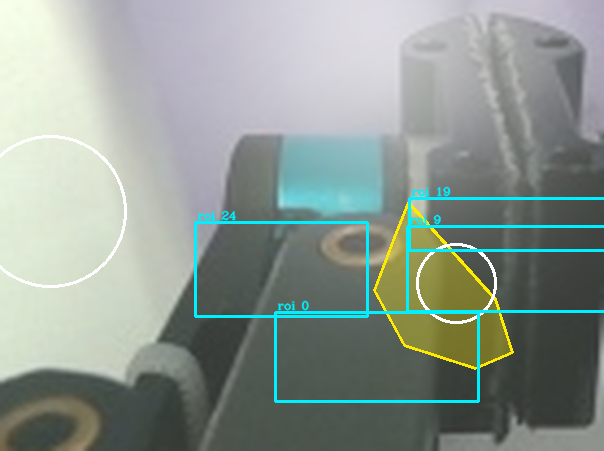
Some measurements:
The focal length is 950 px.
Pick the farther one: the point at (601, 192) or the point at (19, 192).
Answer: the point at (19, 192)
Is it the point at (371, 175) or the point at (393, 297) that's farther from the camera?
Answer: the point at (371, 175)
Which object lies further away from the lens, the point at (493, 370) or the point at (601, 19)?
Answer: the point at (601, 19)
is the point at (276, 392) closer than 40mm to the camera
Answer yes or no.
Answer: no
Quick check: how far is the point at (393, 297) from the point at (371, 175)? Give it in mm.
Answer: approx. 24mm
